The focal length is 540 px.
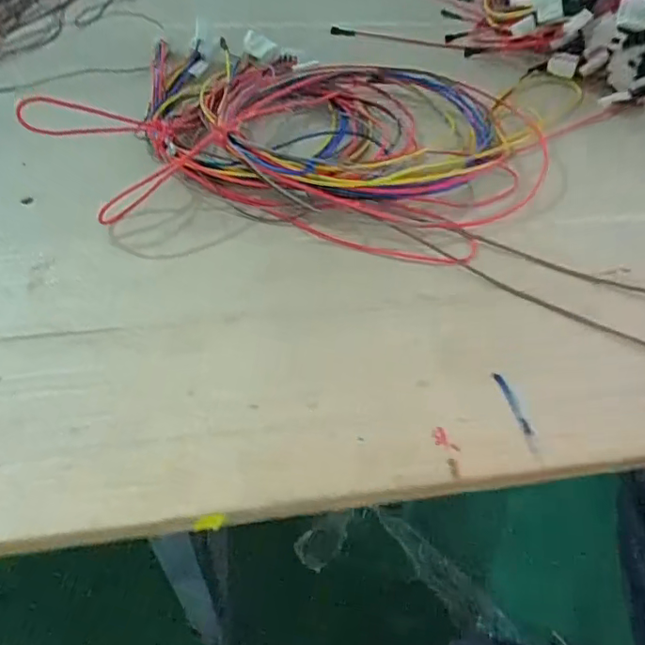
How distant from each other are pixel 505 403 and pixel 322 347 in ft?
0.325

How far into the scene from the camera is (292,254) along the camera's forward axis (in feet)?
1.134

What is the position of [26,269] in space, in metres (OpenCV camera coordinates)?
(-0.180, -0.032, 0.329)

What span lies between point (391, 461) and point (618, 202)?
27.7cm

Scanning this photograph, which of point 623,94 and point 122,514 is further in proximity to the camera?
point 623,94

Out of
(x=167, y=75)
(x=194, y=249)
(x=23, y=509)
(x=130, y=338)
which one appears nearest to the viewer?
(x=23, y=509)

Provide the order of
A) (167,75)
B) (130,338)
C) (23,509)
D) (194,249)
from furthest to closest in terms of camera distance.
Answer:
1. (167,75)
2. (194,249)
3. (130,338)
4. (23,509)

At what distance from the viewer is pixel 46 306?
1.008 ft

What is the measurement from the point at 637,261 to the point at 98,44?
559mm

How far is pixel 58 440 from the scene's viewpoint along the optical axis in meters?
0.252

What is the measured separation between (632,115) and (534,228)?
212mm

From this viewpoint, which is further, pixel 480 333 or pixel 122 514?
pixel 480 333

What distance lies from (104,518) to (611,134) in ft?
1.574

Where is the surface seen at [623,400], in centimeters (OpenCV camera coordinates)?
(15.6, 4.0, 28.0)

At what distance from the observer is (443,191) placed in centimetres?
37.6

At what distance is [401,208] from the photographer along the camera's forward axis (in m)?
0.363

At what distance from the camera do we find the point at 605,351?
0.297 meters

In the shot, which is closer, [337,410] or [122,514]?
[122,514]

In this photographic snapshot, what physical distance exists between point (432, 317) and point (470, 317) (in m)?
0.022

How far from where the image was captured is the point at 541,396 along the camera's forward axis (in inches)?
10.95

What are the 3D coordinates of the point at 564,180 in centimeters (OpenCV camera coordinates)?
(18.0, -10.5, 40.3)

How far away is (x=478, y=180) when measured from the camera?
0.388m

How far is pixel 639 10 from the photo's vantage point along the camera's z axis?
0.480m
